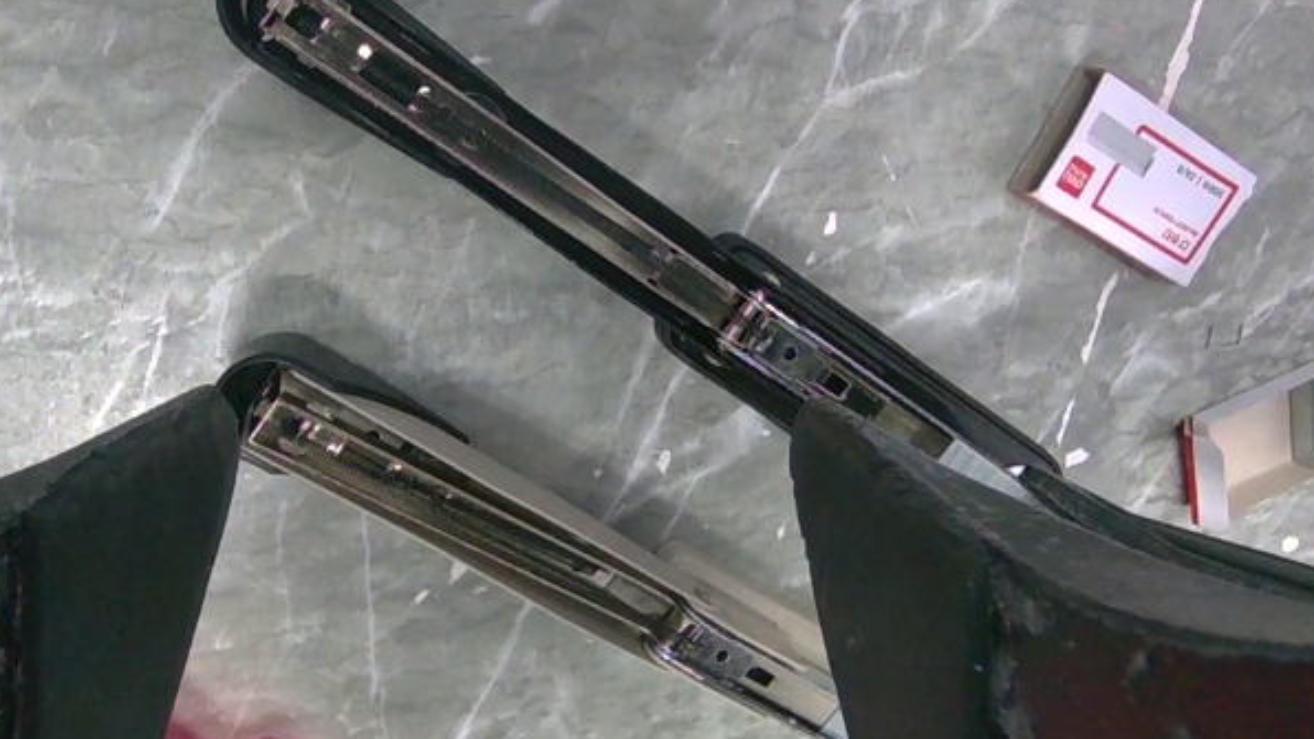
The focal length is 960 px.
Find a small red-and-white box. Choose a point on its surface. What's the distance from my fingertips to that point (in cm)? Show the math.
Where the fingertips would meet: pixel (509, 404), depth ≈ 14.9 cm
Small red-and-white box: pixel (1118, 166), depth ≈ 26.8 cm
Ahead = object depth − fingertip depth = 26.8 − 14.9 = 11.9 cm
Right of the fingertips ≈ 16.8 cm
Down from the fingertips ≈ -5.3 cm
Distance = √(ahead² + right² + down²) = √(11.9² + 16.8² + (-5.3)²) = 21.3 cm
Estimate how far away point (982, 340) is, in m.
0.290
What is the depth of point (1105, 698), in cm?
6.5
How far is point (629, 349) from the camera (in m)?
0.265
